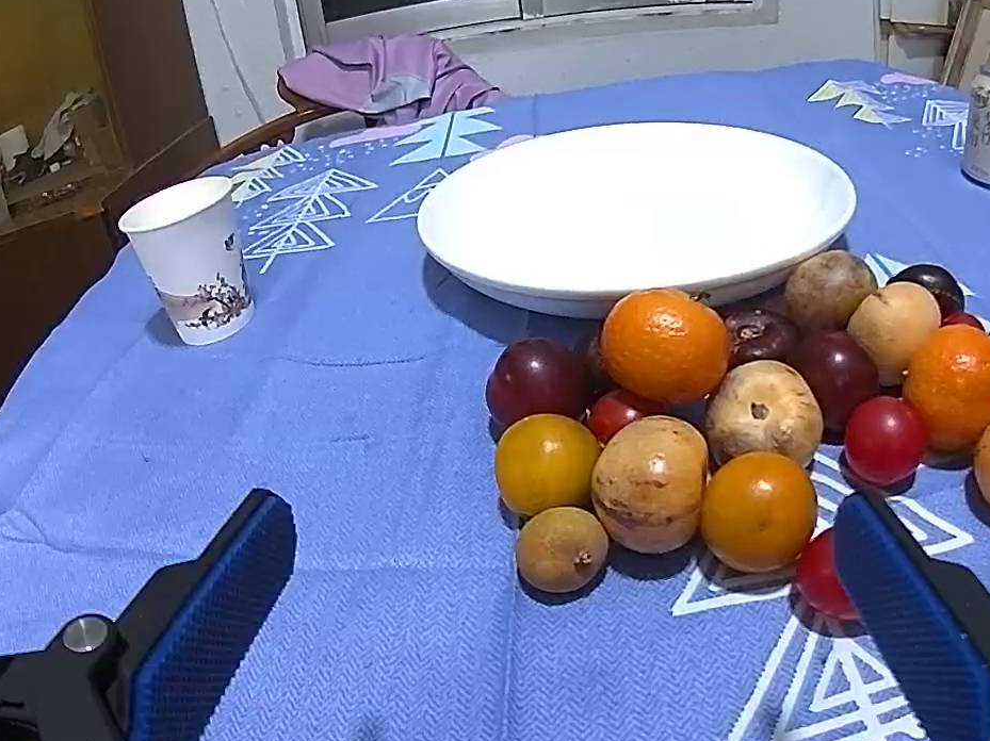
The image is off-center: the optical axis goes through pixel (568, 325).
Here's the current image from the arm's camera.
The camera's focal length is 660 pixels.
Q1. Give the position of the paper cup in the camera frame (x right, y down, z forward), in inches.
A1. (-8.1, -1.7, 12.3)

